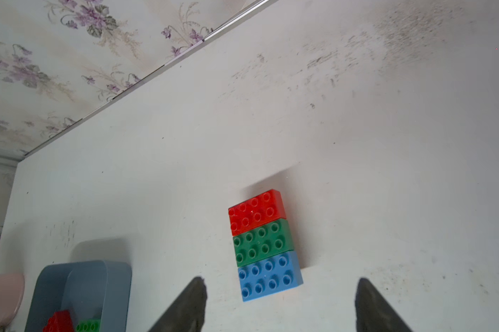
the green brick located at <264, 241> maximum length = 6.6 cm.
